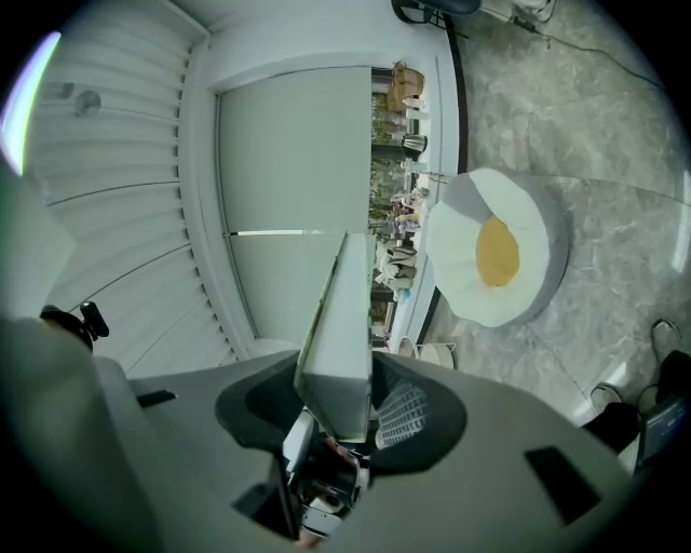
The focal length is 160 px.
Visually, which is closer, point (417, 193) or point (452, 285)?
point (452, 285)

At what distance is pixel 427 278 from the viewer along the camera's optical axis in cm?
162.6

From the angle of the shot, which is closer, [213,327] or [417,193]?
[417,193]

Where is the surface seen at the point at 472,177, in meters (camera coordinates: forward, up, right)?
(0.701, 0.533, 0.718)

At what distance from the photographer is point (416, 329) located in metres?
1.930

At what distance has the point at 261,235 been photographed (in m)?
1.745

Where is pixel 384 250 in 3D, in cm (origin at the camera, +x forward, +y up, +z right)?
(200.7, 28.2, 50.8)

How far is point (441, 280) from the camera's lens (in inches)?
44.61

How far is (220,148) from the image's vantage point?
130.4cm

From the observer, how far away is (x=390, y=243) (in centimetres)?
199.8

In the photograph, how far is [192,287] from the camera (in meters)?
1.584

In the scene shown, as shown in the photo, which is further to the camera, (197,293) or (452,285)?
(197,293)

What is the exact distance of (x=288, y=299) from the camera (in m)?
2.106

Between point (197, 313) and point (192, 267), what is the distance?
0.607m

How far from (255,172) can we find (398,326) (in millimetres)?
2465

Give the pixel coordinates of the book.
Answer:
(340, 324)

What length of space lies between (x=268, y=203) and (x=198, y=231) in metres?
0.869

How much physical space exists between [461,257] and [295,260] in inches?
64.57
